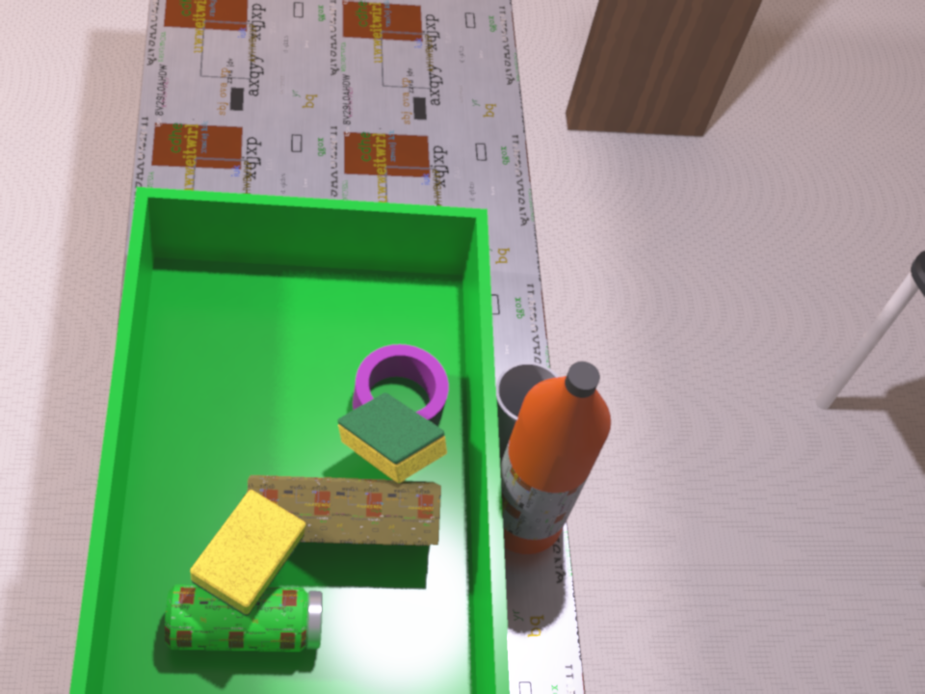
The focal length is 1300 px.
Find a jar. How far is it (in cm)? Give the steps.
Position in the image: (233, 630)
Edges: (166, 617), (321, 620)
Size in pixels = √((321 - 166)² + (620 - 617)²) = 155 px
Physical size ≈ 15.0 cm
Depth = focal length · physical size / size in pixels = 1300 · 15.0 / 155 = 125.8 cm
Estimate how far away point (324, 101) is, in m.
1.732
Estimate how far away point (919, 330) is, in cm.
263.5
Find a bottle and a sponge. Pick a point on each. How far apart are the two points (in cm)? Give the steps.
Bottle: pixel (551, 457), depth ≈ 123.7 cm
Sponge: pixel (248, 552), depth ≈ 126.3 cm
Offset across the image ≈ 30.7 cm
Depth offset = 126.3 - 123.7 = 2.6 cm
Distance = √(offset across the image² + depth offset²) = √(30.7² + 2.6²) = 30.8 cm
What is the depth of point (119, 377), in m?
1.338
